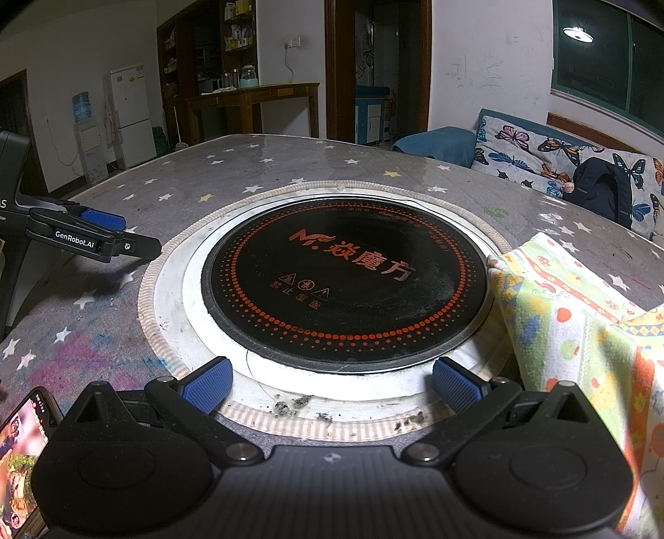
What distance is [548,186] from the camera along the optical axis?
126.0 cm

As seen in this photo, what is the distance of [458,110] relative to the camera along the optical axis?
169.9cm

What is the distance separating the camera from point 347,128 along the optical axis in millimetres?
2543

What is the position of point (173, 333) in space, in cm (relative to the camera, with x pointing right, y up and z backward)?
(-10.1, -2.7, -16.9)

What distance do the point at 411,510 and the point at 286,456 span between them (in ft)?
0.088

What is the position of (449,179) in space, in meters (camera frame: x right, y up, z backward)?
(0.149, 0.146, -0.372)

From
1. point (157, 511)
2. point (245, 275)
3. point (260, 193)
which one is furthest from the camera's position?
point (260, 193)

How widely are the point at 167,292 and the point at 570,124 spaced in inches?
83.25

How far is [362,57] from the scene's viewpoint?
3.225m

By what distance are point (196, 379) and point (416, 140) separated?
54.00 inches

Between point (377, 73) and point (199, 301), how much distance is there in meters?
4.582

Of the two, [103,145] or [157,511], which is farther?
[103,145]

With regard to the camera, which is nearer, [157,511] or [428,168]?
[157,511]

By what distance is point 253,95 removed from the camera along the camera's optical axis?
1.813 m

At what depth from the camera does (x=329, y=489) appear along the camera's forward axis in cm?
4.6

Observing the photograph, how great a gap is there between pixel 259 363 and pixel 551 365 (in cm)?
14.5

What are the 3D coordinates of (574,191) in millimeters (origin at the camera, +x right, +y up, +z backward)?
(1043, 430, -1007)

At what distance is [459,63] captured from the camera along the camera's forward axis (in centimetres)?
148.1

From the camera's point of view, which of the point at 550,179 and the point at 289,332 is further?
the point at 550,179

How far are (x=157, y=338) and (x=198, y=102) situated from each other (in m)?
2.612

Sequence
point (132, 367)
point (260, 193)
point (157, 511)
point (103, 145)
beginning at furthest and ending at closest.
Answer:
point (103, 145) → point (260, 193) → point (132, 367) → point (157, 511)

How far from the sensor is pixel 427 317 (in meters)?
0.172

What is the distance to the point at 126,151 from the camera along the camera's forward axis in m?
3.280
